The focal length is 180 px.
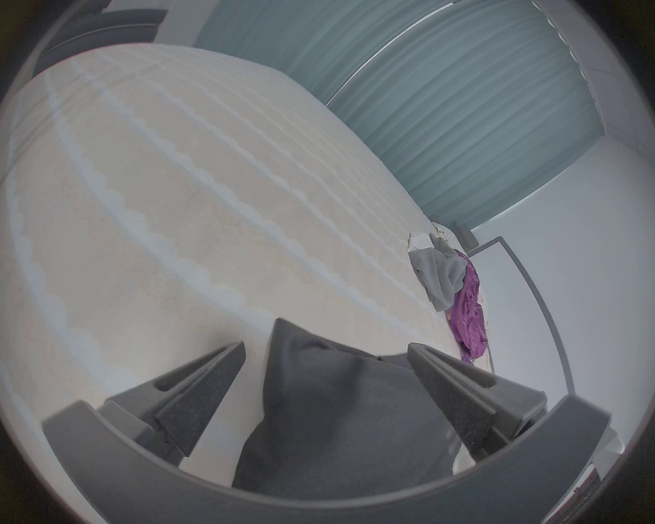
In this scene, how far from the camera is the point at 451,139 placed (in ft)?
3.31

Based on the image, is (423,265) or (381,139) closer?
(423,265)

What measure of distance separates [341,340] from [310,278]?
0.07 metres

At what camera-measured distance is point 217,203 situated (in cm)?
13.3

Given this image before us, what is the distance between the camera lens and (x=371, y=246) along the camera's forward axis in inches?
11.29

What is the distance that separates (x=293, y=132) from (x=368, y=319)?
14.57 inches

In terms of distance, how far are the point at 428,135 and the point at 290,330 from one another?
158.8 centimetres

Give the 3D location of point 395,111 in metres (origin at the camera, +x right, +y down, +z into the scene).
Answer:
(0.503, -1.113, 1.005)

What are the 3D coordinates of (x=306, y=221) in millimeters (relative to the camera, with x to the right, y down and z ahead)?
(-24, -48, 203)

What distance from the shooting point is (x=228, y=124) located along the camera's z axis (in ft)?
0.62

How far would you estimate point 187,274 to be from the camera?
96 millimetres

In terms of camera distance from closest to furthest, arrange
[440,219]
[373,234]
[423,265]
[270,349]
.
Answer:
[270,349] < [373,234] < [423,265] < [440,219]

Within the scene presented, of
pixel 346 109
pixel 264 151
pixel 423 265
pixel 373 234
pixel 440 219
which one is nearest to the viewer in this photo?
pixel 264 151

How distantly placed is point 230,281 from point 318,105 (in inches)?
42.10

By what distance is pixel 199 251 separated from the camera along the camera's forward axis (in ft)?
0.35

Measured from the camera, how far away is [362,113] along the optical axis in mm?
1075

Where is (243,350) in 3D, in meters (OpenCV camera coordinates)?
(-0.048, 0.050, 0.088)

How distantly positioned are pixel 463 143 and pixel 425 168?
1.227ft

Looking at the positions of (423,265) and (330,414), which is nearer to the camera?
(330,414)

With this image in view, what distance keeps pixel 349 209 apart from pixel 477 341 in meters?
0.50

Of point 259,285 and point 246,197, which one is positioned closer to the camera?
point 259,285

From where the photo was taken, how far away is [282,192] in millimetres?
197

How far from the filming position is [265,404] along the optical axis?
89 mm
